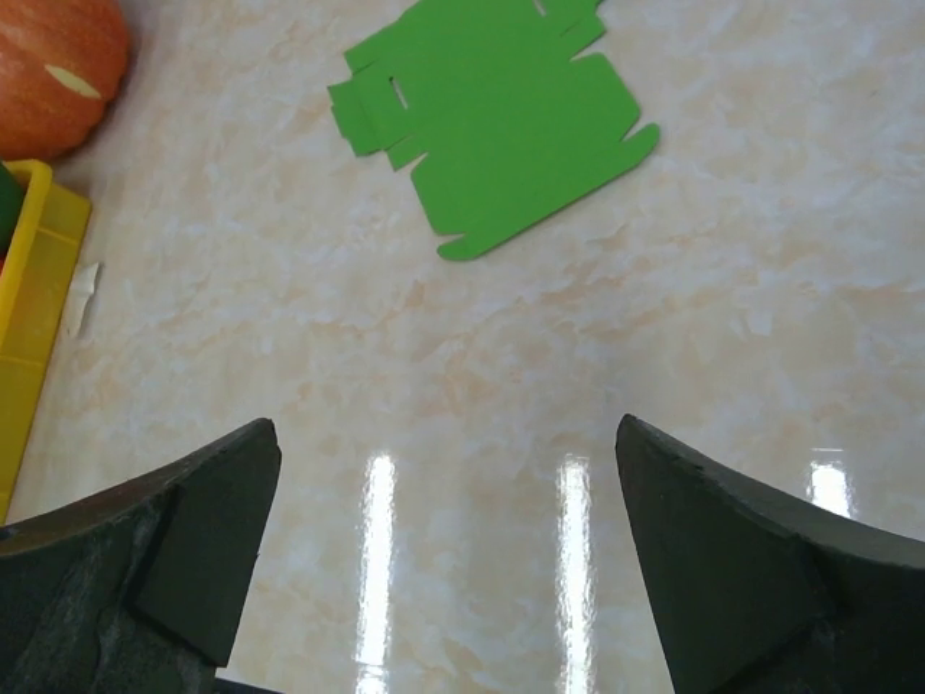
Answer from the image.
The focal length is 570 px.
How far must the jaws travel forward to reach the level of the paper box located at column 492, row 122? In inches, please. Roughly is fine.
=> 12 in ahead.
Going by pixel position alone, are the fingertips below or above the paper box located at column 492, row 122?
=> The fingertips appear below the paper box located at column 492, row 122 in the picture.
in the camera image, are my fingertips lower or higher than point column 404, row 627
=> In the camera image, the fingertips appear higher than point column 404, row 627.
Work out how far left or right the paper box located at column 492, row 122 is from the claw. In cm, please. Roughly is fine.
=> It's 3 cm right.
